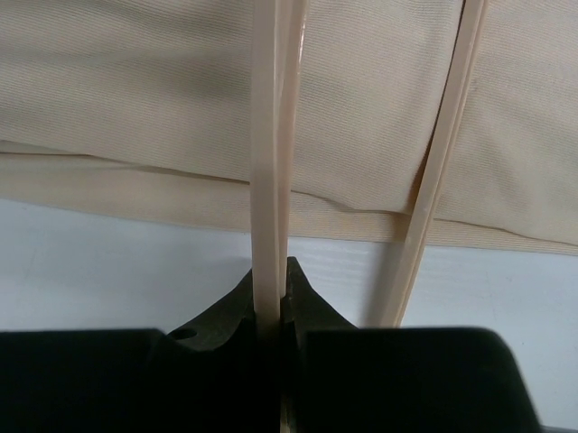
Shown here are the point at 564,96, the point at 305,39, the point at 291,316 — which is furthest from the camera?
the point at 564,96

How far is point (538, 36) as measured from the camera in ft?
0.514

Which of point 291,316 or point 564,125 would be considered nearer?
point 291,316

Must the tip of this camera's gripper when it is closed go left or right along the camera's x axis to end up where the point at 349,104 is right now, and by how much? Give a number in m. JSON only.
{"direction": "right", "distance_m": 0.030}

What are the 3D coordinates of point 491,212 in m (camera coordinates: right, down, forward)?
(0.097, -0.003, 0.171)

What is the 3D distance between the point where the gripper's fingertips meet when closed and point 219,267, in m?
0.033

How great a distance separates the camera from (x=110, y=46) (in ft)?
0.458

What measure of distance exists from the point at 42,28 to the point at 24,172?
0.200 feet

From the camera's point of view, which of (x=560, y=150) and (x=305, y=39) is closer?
(x=305, y=39)

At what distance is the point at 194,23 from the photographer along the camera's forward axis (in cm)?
13.8

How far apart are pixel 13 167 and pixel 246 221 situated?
0.105 m

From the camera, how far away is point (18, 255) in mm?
161

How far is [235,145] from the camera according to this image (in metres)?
0.153

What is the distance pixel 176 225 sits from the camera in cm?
16.3

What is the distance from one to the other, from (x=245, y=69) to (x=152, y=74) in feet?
0.125

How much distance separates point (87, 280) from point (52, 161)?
55 mm

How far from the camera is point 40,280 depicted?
0.535 feet

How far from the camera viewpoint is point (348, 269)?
0.171 meters

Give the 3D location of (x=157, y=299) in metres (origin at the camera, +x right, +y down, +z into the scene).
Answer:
(-0.063, 0.038, 0.167)

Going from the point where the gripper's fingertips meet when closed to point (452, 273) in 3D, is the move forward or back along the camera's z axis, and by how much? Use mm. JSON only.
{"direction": "forward", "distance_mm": 25}

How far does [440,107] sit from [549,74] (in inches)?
2.10

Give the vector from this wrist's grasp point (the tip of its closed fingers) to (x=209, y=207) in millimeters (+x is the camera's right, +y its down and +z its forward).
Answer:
(-32, -25, 14)

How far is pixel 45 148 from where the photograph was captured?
151 millimetres

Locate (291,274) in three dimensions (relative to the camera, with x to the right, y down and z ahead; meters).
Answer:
(0.000, 0.019, 0.121)

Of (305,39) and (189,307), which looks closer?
(305,39)

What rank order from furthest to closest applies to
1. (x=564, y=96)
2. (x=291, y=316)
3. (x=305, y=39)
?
1. (x=564, y=96)
2. (x=305, y=39)
3. (x=291, y=316)

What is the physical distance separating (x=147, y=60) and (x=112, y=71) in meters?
0.015
